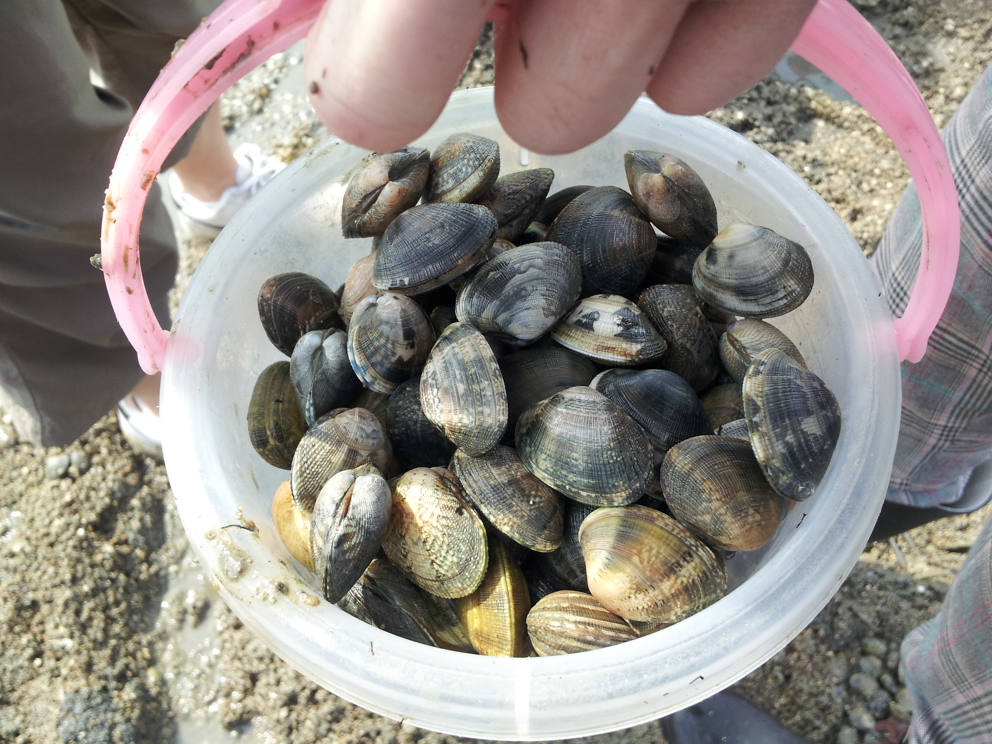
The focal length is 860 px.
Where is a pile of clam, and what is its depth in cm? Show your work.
Position in the image: (538, 404)
Edges: (252, 439), (811, 372)
Size in the image = sqrt((811 - 252)^2 + (439 - 372)^2) = 563 px
True size: about 15.1 cm
Distance = focal length * true size / size in the image = 860 * 15.1 / 563 = 23.1 cm
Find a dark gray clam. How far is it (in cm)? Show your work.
Position in the image: (791, 423)
Edges: (773, 349), (807, 498)
Size in the image = sqrt((807 - 773)^2 + (498 - 349)^2) = 153 px
True size: about 3.7 cm
Distance = focal length * true size / size in the image = 860 * 3.7 / 153 = 20.8 cm
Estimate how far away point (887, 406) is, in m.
0.226
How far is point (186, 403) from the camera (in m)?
0.237
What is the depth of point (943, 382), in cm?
27.6
